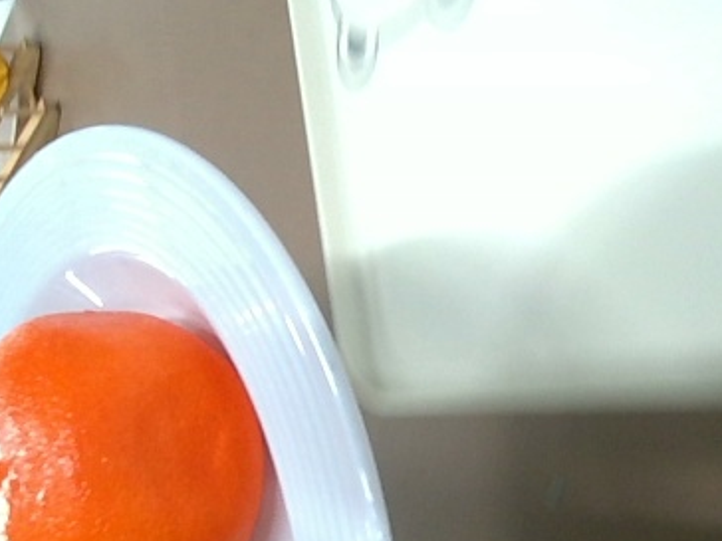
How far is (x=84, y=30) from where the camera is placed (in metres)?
0.75

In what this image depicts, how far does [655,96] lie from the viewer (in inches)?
9.34

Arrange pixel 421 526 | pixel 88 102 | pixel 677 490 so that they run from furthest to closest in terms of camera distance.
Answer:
pixel 88 102
pixel 421 526
pixel 677 490

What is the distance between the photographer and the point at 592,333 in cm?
26.2

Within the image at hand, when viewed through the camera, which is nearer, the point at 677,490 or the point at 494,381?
the point at 677,490

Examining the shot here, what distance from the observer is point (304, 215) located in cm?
42.4

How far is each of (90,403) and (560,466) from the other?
17.9 cm

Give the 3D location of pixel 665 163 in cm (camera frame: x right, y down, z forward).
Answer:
(9.3, -3.3, 23.6)

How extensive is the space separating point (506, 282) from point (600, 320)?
1.77 inches

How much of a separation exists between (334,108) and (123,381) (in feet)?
0.79

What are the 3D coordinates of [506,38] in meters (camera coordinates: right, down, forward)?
(0.054, -0.085, 0.287)

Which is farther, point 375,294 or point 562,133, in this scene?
point 375,294

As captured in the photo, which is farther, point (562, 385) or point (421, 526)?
point (421, 526)

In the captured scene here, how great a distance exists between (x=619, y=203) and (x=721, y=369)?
0.06 meters

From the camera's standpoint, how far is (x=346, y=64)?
37.6 centimetres

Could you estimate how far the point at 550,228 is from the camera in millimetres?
275

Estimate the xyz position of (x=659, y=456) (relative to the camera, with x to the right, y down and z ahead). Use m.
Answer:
(0.097, 0.061, 0.244)

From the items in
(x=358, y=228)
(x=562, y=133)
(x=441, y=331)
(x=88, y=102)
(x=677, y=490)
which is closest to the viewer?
(x=677, y=490)

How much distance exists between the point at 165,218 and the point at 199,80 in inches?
15.36

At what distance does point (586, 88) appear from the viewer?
0.848 ft

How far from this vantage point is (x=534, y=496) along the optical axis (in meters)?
0.29

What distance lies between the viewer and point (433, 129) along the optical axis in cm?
32.5

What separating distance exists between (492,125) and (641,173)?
0.07m
